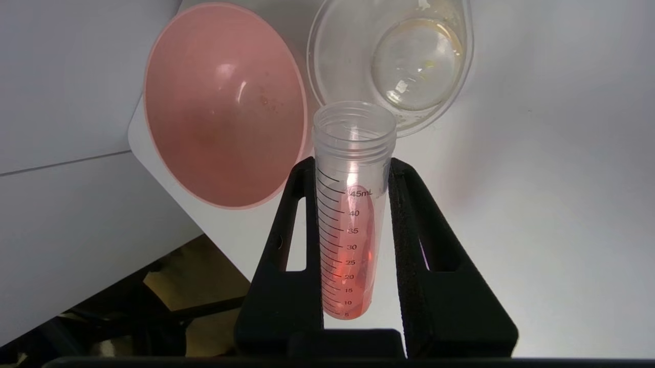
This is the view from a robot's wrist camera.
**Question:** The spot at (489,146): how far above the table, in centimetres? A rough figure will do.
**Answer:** Its height is 0 centimeters.

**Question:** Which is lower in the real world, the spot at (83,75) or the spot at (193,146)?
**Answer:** It's the spot at (193,146).

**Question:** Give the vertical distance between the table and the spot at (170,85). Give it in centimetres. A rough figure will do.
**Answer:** Its height is 6 centimeters.

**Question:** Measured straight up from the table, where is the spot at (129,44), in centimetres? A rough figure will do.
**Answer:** Its height is 4 centimeters.

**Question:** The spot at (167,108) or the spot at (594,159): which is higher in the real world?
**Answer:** It's the spot at (167,108).

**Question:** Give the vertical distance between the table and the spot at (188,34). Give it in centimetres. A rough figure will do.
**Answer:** Its height is 7 centimeters.

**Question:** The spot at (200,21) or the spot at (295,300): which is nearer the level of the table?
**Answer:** It's the spot at (200,21).

